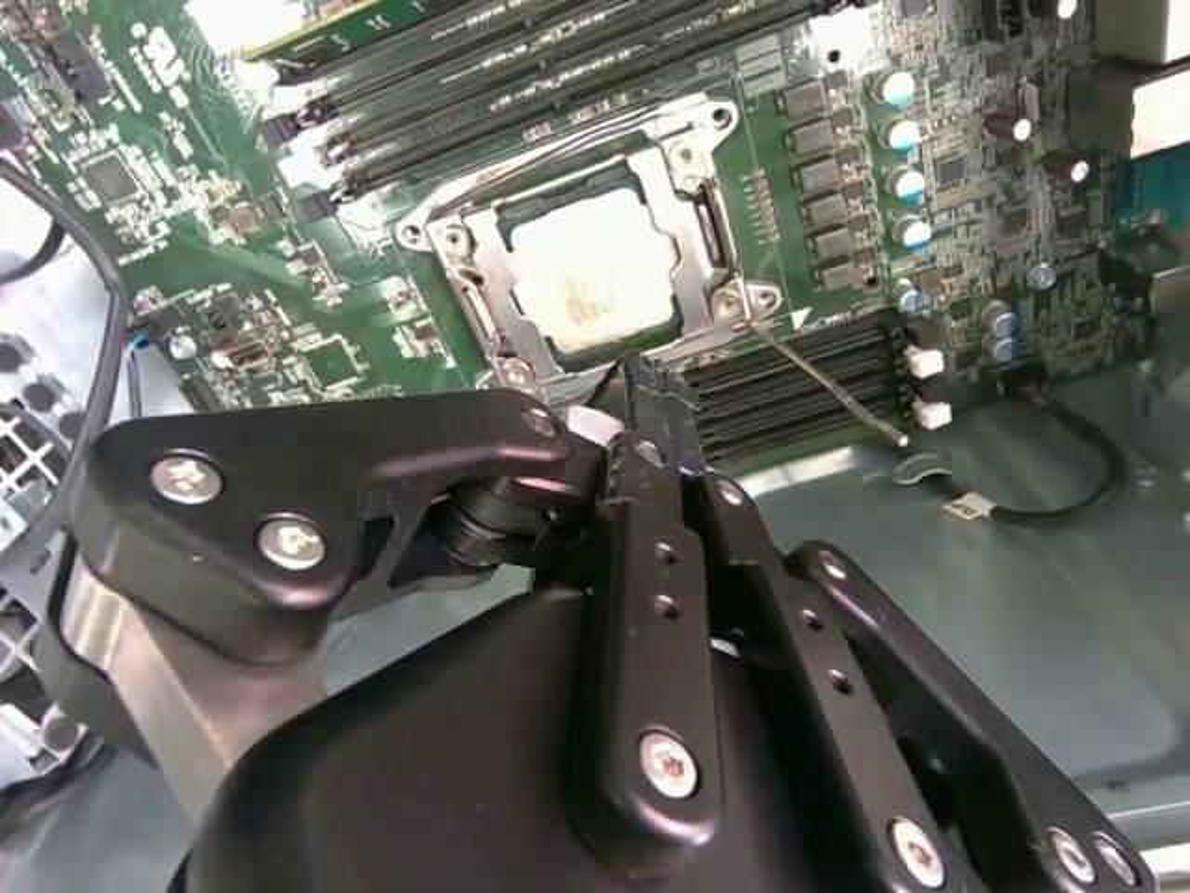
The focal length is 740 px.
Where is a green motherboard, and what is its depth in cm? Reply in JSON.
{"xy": [331, 194], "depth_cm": 19.8}
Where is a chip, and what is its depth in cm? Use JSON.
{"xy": [105, 175], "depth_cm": 20.9}
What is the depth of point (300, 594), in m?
0.065
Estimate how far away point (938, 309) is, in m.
0.231
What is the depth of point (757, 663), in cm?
8.9
